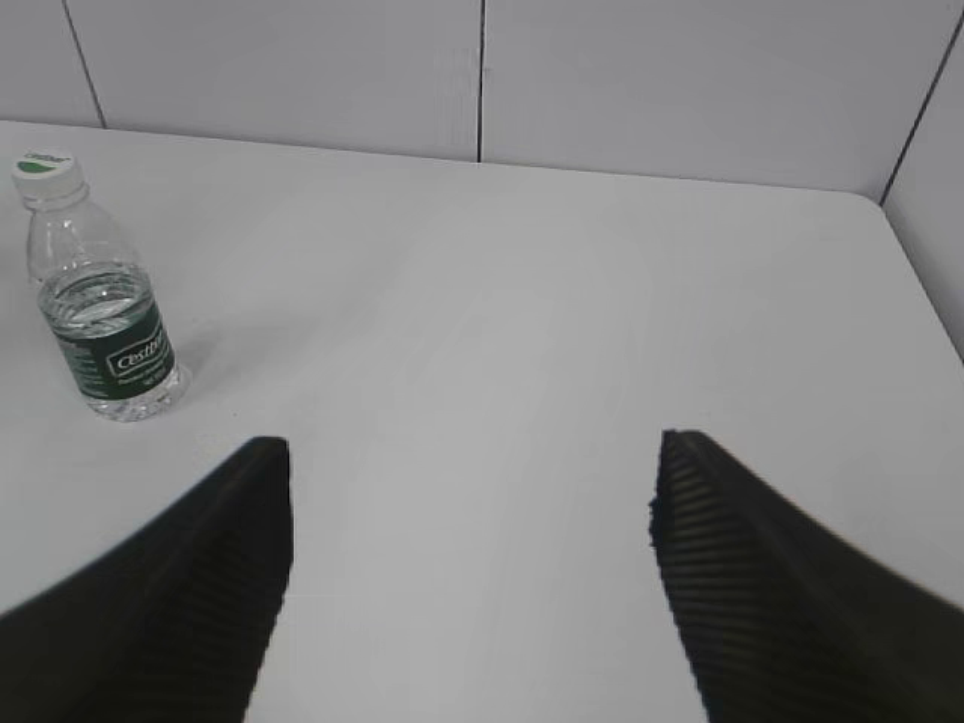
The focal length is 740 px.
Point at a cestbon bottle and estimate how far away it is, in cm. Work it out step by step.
Pixel: (104, 294)
Edges: (24, 155), (154, 415)
Size in the image = √((154 − 24)² + (415 − 155)²) = 291 px
Physical size ≈ 17.4 cm
Distance from the camera = focal length × physical size / size in the image = 740 × 17.4 / 291 = 44.2 cm
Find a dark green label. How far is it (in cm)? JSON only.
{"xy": [125, 360], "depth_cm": 44.5}
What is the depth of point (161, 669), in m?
0.07
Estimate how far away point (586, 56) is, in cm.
67.5
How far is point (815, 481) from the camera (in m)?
0.47
